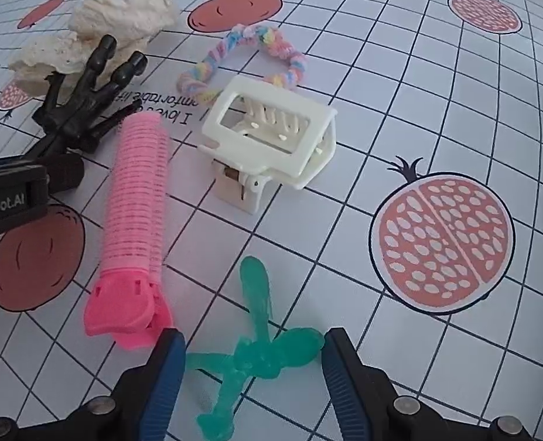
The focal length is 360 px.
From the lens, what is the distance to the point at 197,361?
0.127 metres

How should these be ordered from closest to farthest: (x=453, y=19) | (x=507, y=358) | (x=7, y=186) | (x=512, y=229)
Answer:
(x=7, y=186) → (x=507, y=358) → (x=512, y=229) → (x=453, y=19)

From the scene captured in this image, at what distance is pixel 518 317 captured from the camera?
0.121 metres

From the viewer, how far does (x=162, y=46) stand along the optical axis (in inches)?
8.98

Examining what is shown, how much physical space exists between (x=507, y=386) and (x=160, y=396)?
0.127 metres

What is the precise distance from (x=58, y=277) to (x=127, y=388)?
10.6 cm

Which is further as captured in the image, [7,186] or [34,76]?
[34,76]

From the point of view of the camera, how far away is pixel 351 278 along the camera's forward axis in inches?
5.45

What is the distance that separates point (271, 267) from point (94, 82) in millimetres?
145

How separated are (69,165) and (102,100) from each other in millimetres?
43

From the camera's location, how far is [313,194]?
0.158 m

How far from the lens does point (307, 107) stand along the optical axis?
140 millimetres

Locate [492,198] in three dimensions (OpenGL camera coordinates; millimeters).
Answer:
(103, 12, -146)

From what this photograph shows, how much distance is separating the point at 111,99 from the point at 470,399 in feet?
0.752

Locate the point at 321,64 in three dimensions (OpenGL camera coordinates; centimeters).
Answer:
(3.0, 9.2, -19.7)

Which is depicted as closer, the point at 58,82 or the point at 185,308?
the point at 185,308

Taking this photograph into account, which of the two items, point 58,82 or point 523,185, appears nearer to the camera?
point 523,185

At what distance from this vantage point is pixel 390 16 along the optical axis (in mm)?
217

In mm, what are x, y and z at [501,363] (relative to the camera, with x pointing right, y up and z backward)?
(93, -55, -114)

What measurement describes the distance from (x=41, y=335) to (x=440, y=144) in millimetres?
216

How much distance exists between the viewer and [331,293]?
0.448 ft

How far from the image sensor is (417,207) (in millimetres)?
149

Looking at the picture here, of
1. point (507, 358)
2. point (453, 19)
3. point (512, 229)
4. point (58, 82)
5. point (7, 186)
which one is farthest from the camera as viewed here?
point (453, 19)
